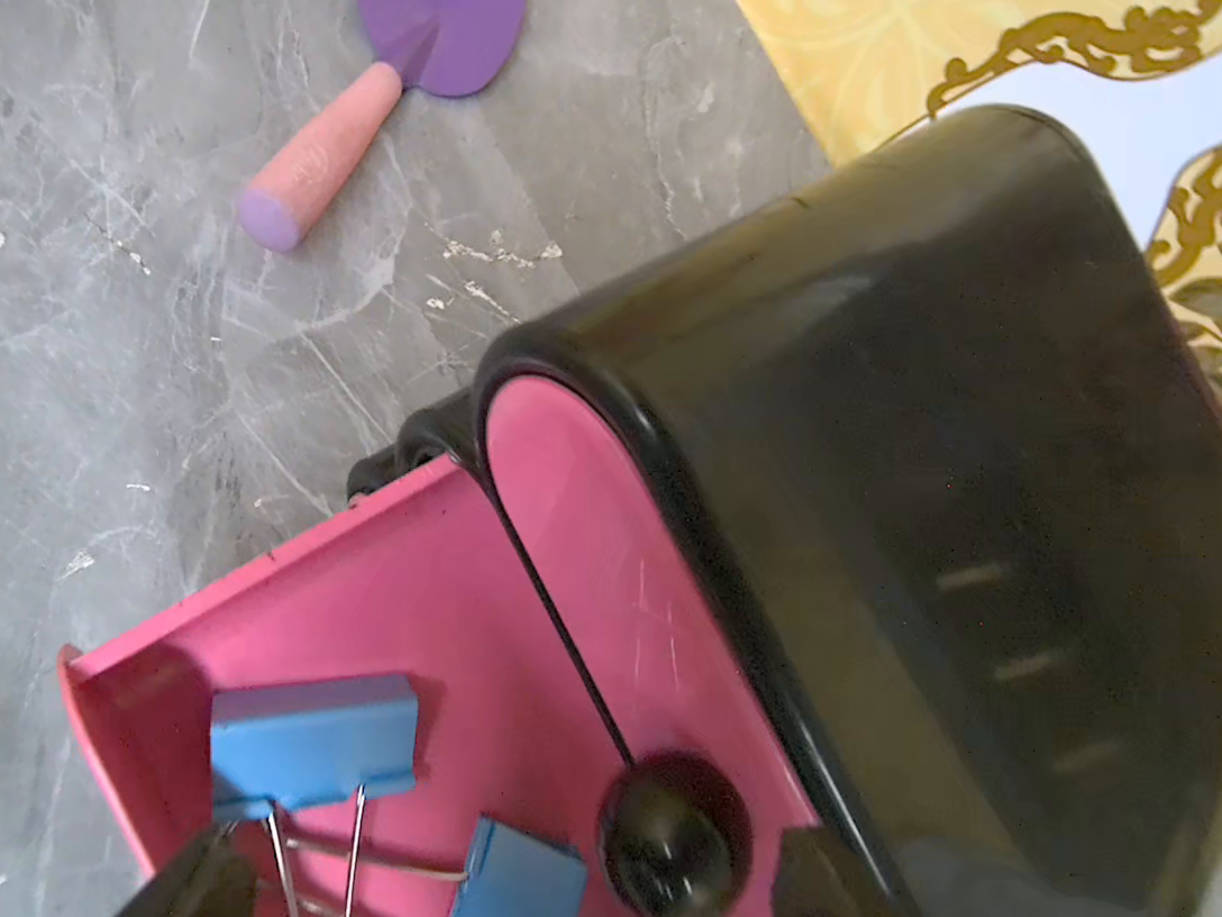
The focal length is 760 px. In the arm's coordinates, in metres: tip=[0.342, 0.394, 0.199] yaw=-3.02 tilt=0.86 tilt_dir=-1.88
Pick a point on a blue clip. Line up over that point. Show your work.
Blue clip: at (302, 743)
Going straight down, the gripper lands at: (310, 774)
Error right in the image ≈ -0.003 m
Error up in the image ≈ 0.006 m
Image right, in the arm's axes = (cos(yaw), sin(yaw)) = (cos(-3.02), sin(-3.02)) = (-0.993, -0.121)
Image up, in the arm's axes = (-sin(yaw), cos(yaw)) = (0.121, -0.993)
Move = error right × image right + error up × image up = -0.003 × (-0.993, -0.121) + 0.006 × (0.121, -0.993) = (0.004, -0.006) m
New position = tip + move = (0.342, 0.394) + (0.004, -0.006) = (0.346, 0.388) m
Distance to move = √(0.004² + (-0.006)²) = 0.007 m
Already lined up (within 0.02 m)? 0.007 < 0.02, so yes
